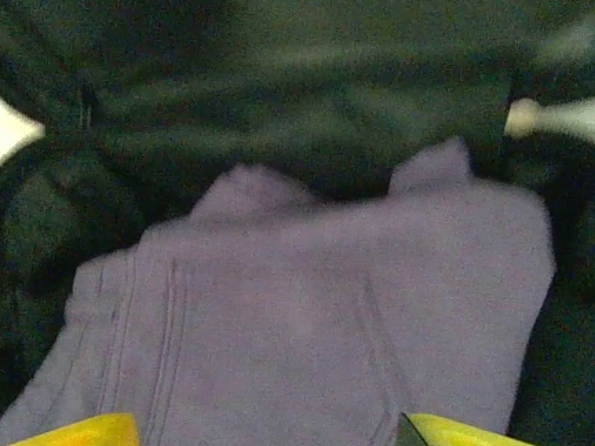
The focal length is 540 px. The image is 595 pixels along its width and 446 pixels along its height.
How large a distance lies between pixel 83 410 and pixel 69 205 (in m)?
0.141

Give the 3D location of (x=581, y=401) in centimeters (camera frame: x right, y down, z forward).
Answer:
(11.4, 7.2, 22.3)

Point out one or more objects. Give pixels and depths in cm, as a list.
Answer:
- purple garment [306,346]: 25.3 cm

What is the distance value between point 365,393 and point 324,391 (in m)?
0.019

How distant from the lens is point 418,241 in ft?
0.830

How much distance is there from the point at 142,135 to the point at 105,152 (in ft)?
0.109

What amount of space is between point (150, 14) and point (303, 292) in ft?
0.526

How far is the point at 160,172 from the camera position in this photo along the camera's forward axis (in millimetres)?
342

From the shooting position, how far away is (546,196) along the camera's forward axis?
26.3 cm

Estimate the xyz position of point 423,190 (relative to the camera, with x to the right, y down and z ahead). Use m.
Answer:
(0.059, -0.015, 0.260)

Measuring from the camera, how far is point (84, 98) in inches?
13.45

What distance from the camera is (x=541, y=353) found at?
9.32 inches

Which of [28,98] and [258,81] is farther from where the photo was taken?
[28,98]

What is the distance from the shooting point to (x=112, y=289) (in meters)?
0.307

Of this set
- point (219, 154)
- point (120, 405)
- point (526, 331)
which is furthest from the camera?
point (219, 154)

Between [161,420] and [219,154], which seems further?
[219,154]

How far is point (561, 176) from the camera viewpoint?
0.843 ft

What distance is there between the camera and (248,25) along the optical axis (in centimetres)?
26.4
